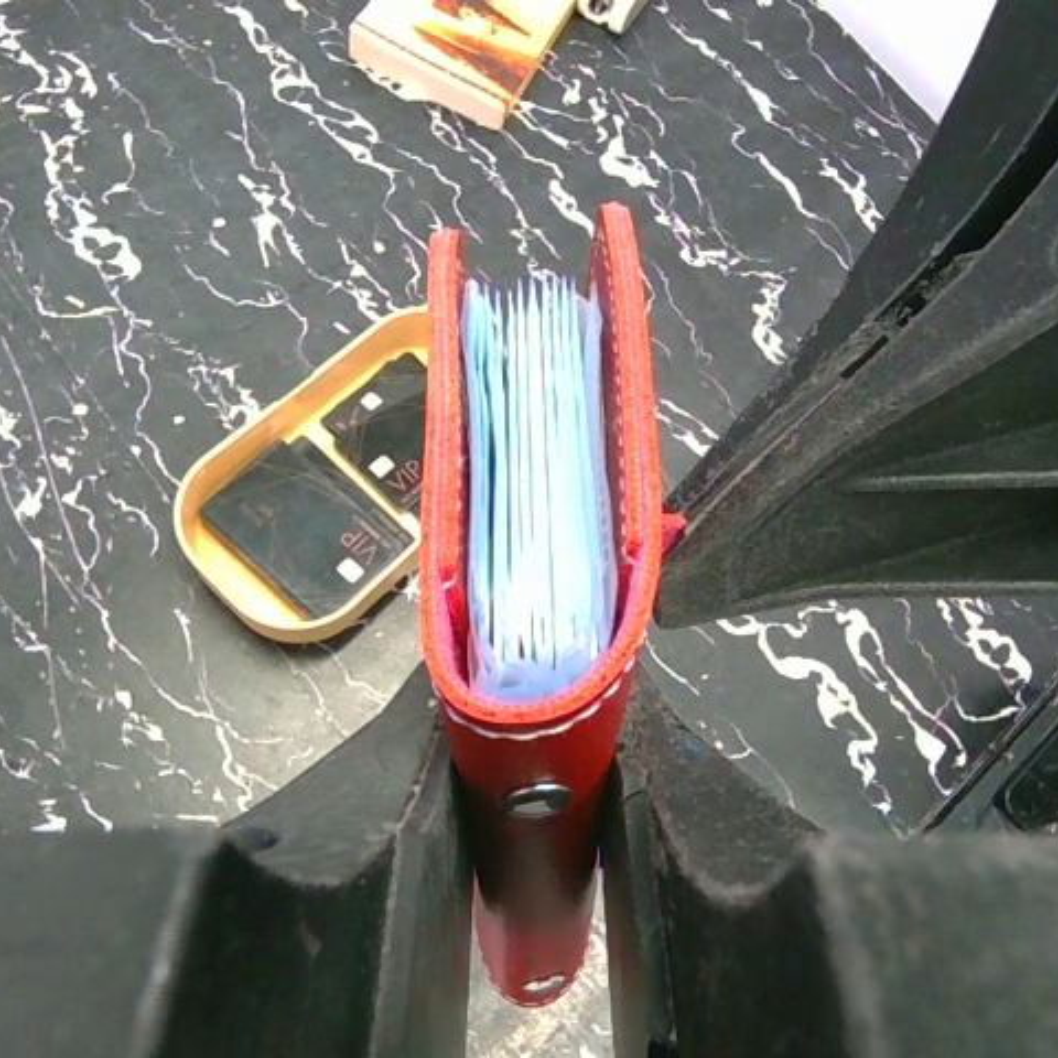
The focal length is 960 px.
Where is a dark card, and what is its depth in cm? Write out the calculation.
Position in the image: (296, 519)
Edge pixels: (246, 470), (364, 582)
Apparent span = √((364 - 246)² + (582 - 470)²) = 163 px
Real span ≈ 8.2 cm
Depth = focal length · real span / apparent span = 960 · 8.2 / 163 = 48.3 cm
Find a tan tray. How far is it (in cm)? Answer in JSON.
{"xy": [400, 331], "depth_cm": 51.7}
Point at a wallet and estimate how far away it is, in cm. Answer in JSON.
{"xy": [530, 748], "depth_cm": 8.7}
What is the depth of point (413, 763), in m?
0.091
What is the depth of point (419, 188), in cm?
57.8
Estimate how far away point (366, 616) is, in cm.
48.4
